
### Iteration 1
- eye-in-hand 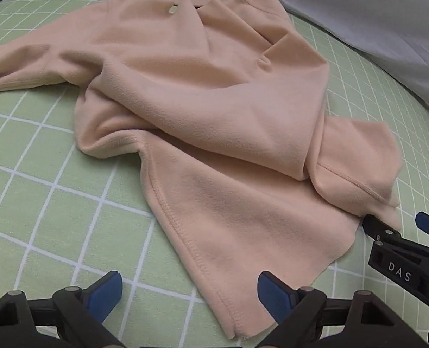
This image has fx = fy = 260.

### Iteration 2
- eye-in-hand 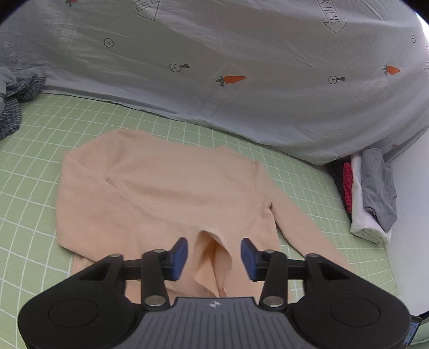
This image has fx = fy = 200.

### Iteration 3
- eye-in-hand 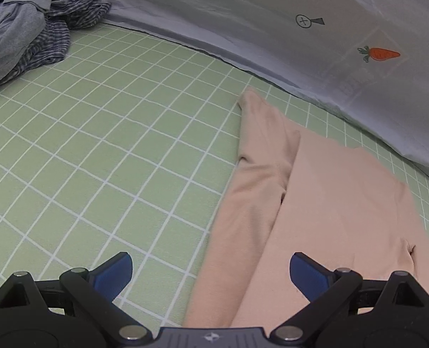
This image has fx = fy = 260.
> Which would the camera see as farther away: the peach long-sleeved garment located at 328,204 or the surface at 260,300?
It's the peach long-sleeved garment located at 328,204.
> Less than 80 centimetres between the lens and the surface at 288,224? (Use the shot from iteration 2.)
Yes.
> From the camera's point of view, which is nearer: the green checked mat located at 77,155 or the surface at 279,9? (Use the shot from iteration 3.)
Going with the green checked mat located at 77,155.
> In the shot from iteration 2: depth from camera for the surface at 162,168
It's 38.3 centimetres away.
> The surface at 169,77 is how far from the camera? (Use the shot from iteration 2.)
Roughly 43.3 centimetres.
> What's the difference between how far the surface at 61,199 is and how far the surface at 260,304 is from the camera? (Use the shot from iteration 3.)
My estimate is 3.9 centimetres.
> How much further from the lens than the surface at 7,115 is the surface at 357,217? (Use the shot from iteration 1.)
The surface at 357,217 is farther by 4.8 centimetres.
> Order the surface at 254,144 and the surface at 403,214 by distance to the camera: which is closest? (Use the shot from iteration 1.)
The surface at 254,144, it seems.
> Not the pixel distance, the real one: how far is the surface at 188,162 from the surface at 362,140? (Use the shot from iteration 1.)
17.6 centimetres or so.
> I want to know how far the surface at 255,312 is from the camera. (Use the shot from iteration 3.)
19.0 centimetres or so.
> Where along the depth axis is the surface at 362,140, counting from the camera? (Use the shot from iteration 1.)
Somewhere near 23.2 centimetres.
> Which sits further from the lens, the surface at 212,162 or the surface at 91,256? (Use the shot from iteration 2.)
Looks like the surface at 212,162.
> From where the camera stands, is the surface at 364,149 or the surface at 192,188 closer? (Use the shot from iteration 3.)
It looks like the surface at 192,188 is nearer.
